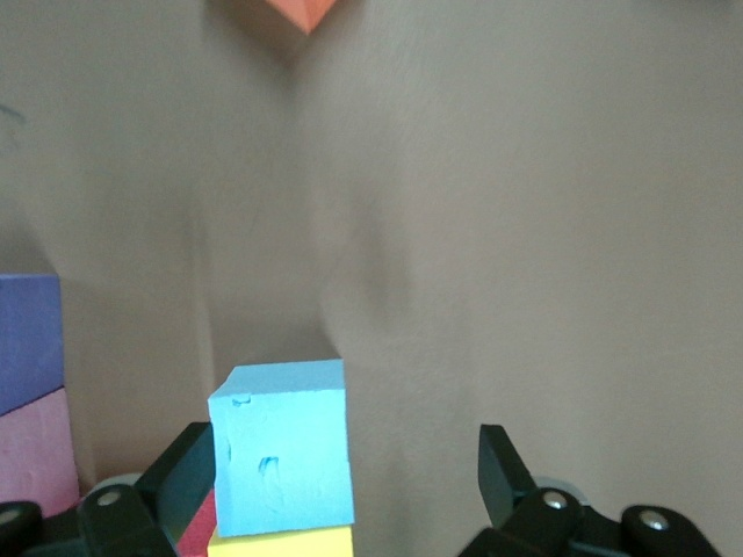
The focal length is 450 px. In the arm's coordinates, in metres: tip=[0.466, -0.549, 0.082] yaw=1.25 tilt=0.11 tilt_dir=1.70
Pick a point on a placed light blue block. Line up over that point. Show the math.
Placed light blue block: at (281, 447)
Spot straight below the gripper: (346, 447)
Gap right in the image ≈ -0.025 m
Gap up in the image ≈ 0.001 m
Image right, in the arm's axes = (cos(yaw), sin(yaw)) = (cos(1.25), sin(1.25)) = (0.315, 0.949)
Image up, in the arm's axes = (-sin(yaw), cos(yaw)) = (-0.949, 0.315)
Move = gap right · image right + gap up · image up = -0.025 · (0.315, 0.949) + 0.001 · (-0.949, 0.315) = (-0.009, -0.023) m
Goal = tip + move = (0.466, -0.549) + (-0.009, -0.023) = (0.457, -0.572) m
Distance to move = √((-0.009)² + (-0.023)²) = 0.025 m
Lined up before moving (within 0.02 m)? 0.025 ≥ 0.02, so no
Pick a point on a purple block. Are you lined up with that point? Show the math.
Purple block: at (24, 344)
Spot straight below the gripper: (346, 447)
Gap right in the image ≈ -0.147 m
Gap up in the image ≈ 0.036 m
Image right, in the arm's axes = (cos(yaw), sin(yaw)) = (cos(1.25), sin(1.25)) = (0.315, 0.949)
Image up, in the arm's axes = (-sin(yaw), cos(yaw)) = (-0.949, 0.315)
Move = gap right · image right + gap up · image up = -0.147 · (0.315, 0.949) + 0.036 · (-0.949, 0.315) = (-0.080, -0.128) m
Goal = tip + move = (0.466, -0.549) + (-0.080, -0.128) = (0.386, -0.677) m
Distance to move = √((-0.080)² + (-0.128)²) = 0.151 m
Lined up (within 0.02 m)? 0.151 ≥ 0.02, so no
